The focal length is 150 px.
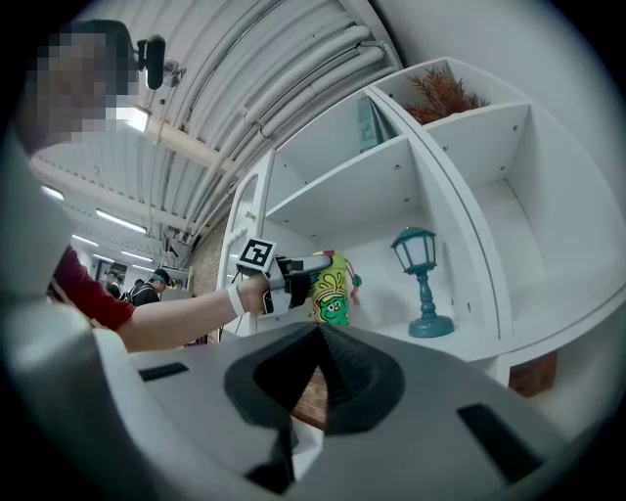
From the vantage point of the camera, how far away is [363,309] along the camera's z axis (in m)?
0.399

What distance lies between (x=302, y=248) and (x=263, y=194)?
0.716 feet

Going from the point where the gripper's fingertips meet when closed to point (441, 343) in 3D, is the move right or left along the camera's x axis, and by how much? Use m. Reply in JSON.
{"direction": "right", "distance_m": 0.166}

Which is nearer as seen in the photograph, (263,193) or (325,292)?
(325,292)

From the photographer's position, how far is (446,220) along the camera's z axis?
176 mm

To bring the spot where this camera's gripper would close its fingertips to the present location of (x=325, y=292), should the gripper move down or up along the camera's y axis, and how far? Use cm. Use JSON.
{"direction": "down", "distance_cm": 3.2}

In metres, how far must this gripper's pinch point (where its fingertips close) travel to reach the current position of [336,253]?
0.211

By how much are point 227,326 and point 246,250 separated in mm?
279

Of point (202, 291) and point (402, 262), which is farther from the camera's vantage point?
point (202, 291)

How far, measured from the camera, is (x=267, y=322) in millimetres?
322

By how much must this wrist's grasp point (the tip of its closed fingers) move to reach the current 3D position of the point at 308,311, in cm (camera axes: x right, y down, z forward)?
(-1.9, 14.7, 33.6)

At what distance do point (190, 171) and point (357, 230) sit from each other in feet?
7.826

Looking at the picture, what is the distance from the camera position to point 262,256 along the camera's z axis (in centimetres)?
26.6

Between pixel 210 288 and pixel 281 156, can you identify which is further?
pixel 210 288

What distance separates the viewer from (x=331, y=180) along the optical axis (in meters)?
0.293

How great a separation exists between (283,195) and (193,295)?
2719 mm

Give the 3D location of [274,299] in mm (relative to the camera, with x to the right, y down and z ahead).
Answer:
(-77, 94, 254)

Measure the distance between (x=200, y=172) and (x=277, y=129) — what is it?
4.780 feet

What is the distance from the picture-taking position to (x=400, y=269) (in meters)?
0.370

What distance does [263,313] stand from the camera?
0.258 metres

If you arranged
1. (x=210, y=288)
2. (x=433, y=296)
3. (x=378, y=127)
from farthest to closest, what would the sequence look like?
(x=210, y=288) > (x=433, y=296) > (x=378, y=127)

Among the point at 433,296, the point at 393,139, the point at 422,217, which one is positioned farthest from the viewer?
the point at 422,217

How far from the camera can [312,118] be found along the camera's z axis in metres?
0.892

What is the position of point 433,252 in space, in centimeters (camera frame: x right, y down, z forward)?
(19.6, 0.8, 21.0)

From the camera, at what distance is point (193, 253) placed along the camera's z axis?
9.779 feet

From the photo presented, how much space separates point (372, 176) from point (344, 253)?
0.270m

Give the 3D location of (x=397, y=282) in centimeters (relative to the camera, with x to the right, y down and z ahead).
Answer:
(21.7, 9.3, 36.5)
